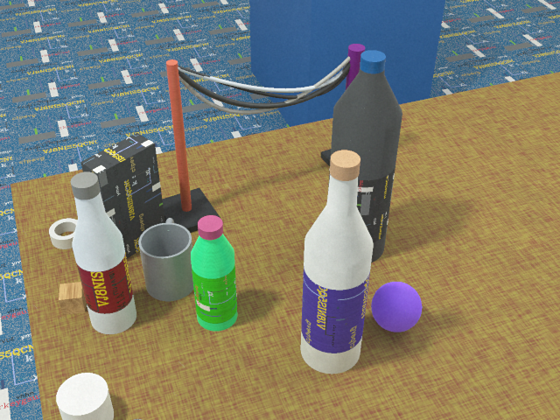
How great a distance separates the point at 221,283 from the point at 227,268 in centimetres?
2.4

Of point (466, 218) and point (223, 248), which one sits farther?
point (466, 218)

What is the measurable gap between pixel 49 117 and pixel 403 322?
6.221ft

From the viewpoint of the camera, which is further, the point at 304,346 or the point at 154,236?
the point at 154,236

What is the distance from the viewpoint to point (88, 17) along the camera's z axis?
307.8cm

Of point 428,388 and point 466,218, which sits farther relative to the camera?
point 466,218

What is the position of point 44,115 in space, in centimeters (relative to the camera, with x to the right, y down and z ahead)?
(-81.7, -32.6, 248.3)

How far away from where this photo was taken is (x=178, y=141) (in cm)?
101.5

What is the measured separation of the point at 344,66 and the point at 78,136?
151.4cm

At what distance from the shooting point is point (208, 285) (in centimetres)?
88.3

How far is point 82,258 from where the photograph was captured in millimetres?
848

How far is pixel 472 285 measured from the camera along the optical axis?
100.3cm

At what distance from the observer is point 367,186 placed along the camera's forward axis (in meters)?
0.939

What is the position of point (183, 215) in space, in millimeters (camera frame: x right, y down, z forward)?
(-147, 9, 1092)

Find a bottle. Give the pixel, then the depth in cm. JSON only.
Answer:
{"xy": [213, 276], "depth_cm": 87.2}

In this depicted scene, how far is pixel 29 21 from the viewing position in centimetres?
304.3

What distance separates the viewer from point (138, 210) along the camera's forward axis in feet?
3.318

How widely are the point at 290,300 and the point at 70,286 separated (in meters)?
0.295
